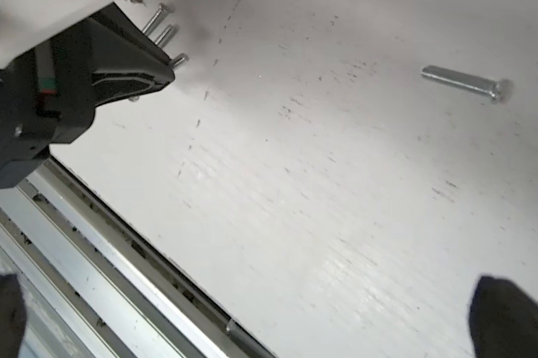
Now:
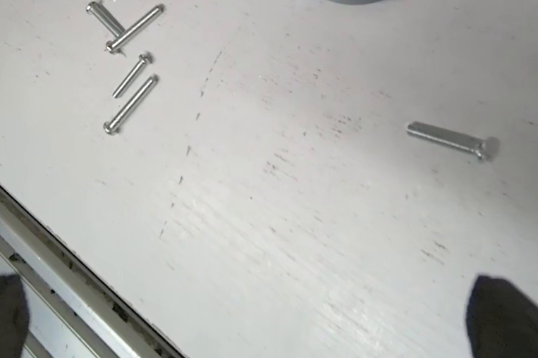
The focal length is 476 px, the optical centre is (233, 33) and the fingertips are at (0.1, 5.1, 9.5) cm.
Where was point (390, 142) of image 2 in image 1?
[404, 85]
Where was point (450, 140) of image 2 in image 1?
[464, 82]
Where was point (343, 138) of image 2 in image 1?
[358, 82]
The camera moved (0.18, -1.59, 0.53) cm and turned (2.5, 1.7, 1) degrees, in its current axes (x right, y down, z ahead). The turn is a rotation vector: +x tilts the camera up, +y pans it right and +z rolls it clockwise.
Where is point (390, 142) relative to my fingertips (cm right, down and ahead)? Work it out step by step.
Match in image 1: (404, 85)
Lens distortion: small, but non-square pixels can throw off triangulation
Depth ≈ 22.4 cm
Right of the camera ≈ 7.4 cm
Down from the camera ≈ 4.8 cm
Offset = (right, down, depth) - fingertips = (7.4, 4.8, 22.4) - (0.1, 5.1, 9.5) = (7.3, -0.3, 12.9) cm
Between the fingers? no
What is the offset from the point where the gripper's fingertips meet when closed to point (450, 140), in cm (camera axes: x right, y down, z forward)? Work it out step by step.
Match in image 1: (464, 82)
Lens distortion: small, but non-square pixels can throw off triangulation
Depth ≈ 21.1 cm
Right of the camera ≈ 9.6 cm
Down from the camera ≈ 4.4 cm
Offset = (right, down, depth) - fingertips = (9.6, 4.4, 21.1) - (0.1, 5.1, 9.5) = (9.5, -0.7, 11.6) cm
Between the fingers? no
